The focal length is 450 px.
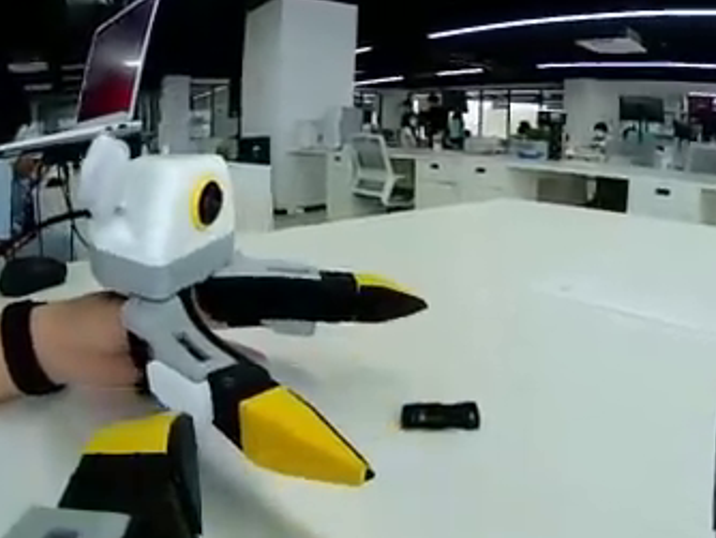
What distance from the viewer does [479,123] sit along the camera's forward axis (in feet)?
15.542

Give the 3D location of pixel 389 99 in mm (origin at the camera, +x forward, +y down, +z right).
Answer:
(5119, -2006, 322)

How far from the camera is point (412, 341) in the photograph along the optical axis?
347 mm

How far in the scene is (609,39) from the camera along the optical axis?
3914 mm

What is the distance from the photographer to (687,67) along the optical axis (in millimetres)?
3799

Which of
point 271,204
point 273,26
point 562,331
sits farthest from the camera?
point 273,26

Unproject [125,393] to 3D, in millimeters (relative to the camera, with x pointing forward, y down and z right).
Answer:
(263, 83, -157)

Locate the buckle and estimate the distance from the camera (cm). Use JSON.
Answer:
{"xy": [440, 414], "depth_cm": 23.8}

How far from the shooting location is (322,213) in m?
4.823

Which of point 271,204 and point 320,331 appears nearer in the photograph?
point 320,331

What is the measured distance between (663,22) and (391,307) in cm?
540.2

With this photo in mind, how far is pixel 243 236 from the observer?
70.6 cm

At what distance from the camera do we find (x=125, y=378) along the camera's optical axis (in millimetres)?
241

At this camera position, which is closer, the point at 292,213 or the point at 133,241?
the point at 133,241

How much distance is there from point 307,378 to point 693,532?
24.0cm

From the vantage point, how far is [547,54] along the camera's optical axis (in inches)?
172.44

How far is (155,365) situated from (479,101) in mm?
5135

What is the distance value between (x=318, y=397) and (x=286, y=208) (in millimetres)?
4832

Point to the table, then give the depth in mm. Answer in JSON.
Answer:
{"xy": [674, 356], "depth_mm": 274}

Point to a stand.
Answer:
(69,136)
